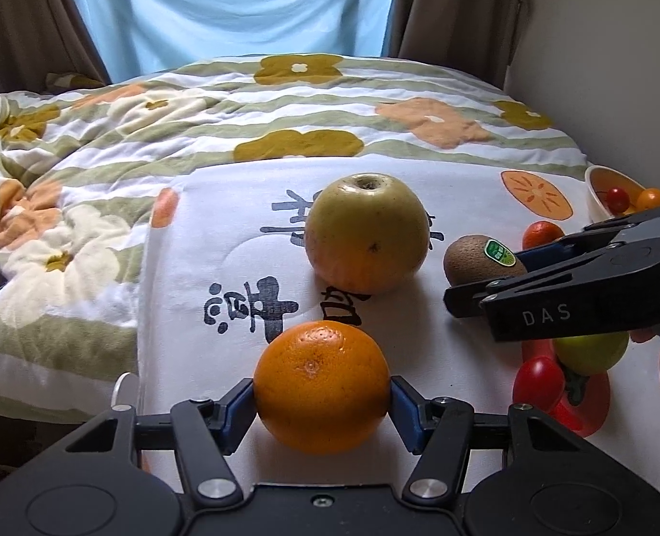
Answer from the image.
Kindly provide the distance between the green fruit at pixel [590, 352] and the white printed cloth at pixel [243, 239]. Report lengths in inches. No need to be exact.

approx 9 in

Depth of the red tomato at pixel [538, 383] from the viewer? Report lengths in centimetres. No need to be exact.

Looks like 16 cm.

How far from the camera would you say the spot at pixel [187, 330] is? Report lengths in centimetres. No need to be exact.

Roughly 19 cm from the viewpoint.

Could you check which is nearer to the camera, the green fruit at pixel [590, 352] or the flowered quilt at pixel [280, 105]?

The green fruit.

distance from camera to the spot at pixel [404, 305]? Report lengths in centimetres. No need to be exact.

22 cm or so.

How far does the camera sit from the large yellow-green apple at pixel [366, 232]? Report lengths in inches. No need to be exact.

About 7 in.

